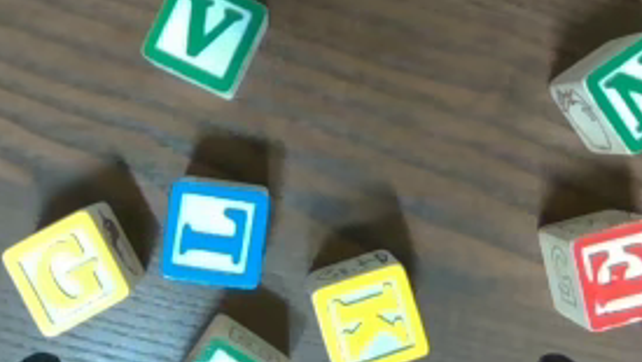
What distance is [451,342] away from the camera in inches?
10.69

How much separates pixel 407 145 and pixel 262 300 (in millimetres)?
73

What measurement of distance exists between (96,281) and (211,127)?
0.07 meters

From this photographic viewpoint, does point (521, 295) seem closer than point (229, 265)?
No

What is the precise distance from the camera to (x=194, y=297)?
26.4cm

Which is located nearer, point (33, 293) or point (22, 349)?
point (33, 293)

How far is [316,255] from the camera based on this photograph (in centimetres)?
26.6

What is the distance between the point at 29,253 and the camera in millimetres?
229

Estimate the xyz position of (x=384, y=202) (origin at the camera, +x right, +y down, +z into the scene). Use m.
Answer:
(0.022, 0.007, 0.267)

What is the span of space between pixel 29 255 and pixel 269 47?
10.4 centimetres

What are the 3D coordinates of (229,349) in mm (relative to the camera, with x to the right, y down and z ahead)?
(-28, 51, 236)

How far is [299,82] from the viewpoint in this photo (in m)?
0.26

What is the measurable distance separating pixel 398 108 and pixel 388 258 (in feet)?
0.18

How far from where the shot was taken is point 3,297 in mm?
259

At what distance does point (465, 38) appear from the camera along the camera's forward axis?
26.6 centimetres

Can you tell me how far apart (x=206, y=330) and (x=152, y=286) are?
0.03 meters

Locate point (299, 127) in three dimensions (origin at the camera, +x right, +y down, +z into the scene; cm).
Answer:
(-0.8, -1.9, 26.3)

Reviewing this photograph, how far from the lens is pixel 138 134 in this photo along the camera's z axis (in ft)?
0.85

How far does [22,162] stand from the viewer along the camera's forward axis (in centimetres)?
25.7

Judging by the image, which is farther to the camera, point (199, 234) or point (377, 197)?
point (377, 197)

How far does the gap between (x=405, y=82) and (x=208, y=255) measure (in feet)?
0.30
